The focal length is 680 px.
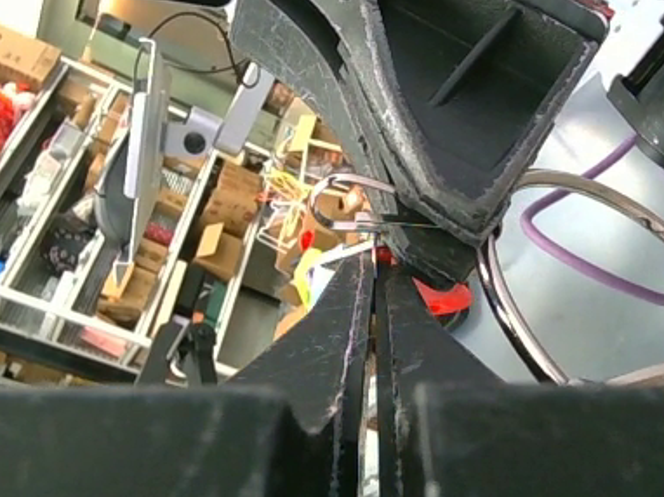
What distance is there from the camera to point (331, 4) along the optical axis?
172mm

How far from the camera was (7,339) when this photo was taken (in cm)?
301.0

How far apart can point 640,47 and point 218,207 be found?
126.92 inches

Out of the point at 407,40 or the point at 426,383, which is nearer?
the point at 426,383

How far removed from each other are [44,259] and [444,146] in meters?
3.336

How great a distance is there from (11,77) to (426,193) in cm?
368.2

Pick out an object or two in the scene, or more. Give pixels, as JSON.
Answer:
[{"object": "red key", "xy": [447, 298]}]

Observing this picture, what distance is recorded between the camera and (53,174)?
330.2 cm

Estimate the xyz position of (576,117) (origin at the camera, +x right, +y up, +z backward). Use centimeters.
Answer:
(24.8, 13.3, -66.7)

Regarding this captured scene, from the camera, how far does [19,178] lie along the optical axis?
3.321 metres

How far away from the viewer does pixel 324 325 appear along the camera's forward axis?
0.103 metres

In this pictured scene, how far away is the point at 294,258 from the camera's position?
10.365 ft

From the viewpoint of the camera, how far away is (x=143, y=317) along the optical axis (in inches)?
123.80

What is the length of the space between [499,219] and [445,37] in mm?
67

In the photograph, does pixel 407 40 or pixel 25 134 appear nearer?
pixel 407 40

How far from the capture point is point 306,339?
3.82 inches

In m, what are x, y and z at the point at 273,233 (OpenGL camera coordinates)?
(-0.287, 0.079, -3.465)

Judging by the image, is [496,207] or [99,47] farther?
[99,47]
